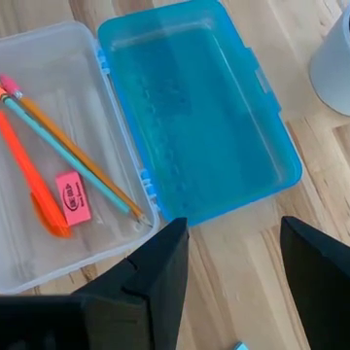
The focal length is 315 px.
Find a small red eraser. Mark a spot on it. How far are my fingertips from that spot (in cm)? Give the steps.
Where the fingertips would meet: pixel (240, 229), depth ≈ 10.9 cm
Small red eraser: pixel (72, 197), depth ≈ 27.5 cm
Ahead = object depth - fingertip depth = 27.5 - 10.9 = 16.6 cm
Right of the fingertips ≈ -13.1 cm
Down from the fingertips ≈ 0.1 cm
Distance = √(ahead² + right² + down²) = √(16.6² + (-13.1)² + 0.1²) = 21.1 cm
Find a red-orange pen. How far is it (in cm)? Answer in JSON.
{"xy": [29, 175], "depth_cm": 27.6}
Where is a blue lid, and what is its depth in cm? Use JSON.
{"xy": [195, 117], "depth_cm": 32.0}
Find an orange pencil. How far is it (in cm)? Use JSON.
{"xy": [62, 141], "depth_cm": 28.8}
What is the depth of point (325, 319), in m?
0.07
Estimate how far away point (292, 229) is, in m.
0.09
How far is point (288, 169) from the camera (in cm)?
29.9
